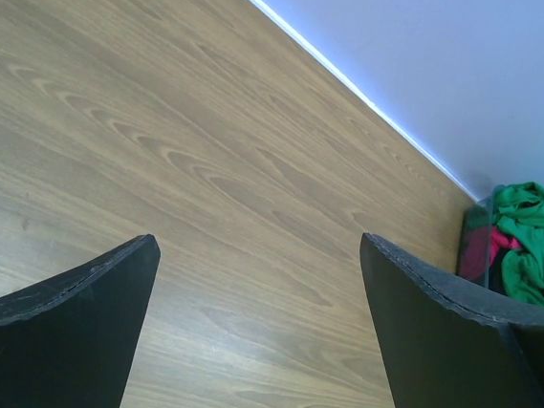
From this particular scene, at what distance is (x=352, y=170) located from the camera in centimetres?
61.3

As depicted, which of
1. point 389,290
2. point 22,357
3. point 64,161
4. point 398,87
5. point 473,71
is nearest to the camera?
point 22,357

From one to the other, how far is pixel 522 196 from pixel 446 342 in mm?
761

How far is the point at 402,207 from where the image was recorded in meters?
0.671

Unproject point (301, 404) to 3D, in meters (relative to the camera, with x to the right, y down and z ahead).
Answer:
(0.035, 0.234, 0.435)

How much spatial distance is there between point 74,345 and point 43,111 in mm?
333

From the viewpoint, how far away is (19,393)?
0.071 metres

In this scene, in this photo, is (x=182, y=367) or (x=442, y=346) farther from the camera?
(x=182, y=367)

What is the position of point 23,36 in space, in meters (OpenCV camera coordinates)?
(-0.240, -0.162, 0.357)

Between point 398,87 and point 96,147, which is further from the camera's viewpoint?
point 398,87

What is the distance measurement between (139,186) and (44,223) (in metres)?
0.094

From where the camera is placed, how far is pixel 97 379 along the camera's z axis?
101 mm

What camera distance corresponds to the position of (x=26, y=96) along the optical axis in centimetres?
34.4

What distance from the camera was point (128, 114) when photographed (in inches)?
15.80

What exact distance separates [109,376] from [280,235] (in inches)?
14.97

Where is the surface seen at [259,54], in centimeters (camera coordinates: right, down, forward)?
(-1.8, -22.1, 55.1)

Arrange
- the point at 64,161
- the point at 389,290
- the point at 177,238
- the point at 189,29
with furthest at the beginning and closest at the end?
1. the point at 189,29
2. the point at 177,238
3. the point at 64,161
4. the point at 389,290

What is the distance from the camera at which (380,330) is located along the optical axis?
0.418 ft

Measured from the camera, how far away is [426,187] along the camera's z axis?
29.36 inches

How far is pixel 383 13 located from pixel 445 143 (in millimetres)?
321

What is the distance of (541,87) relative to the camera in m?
0.605

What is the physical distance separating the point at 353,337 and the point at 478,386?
47.6 cm

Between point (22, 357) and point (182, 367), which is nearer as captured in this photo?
point (22, 357)
